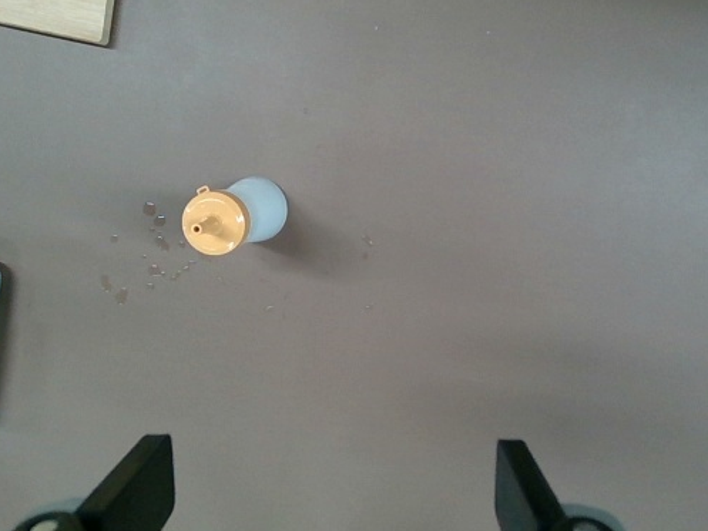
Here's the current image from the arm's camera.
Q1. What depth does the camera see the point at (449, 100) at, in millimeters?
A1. 585 millimeters

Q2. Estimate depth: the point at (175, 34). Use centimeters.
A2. 58.7 centimeters

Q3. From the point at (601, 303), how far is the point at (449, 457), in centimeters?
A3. 25.4 centimeters

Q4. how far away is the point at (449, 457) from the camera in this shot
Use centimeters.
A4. 65.8 centimeters

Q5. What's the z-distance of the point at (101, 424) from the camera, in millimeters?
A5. 673 millimeters

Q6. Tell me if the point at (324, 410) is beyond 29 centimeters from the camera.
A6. Yes

